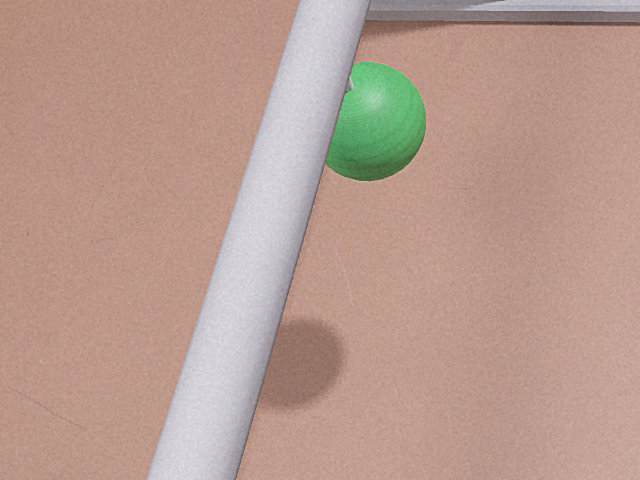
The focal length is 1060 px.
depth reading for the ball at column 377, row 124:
33.7 centimeters
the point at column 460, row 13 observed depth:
54.9 centimeters
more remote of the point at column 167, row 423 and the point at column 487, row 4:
the point at column 487, row 4
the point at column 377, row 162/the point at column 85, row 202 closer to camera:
the point at column 377, row 162
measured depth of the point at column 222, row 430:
25.3 centimeters
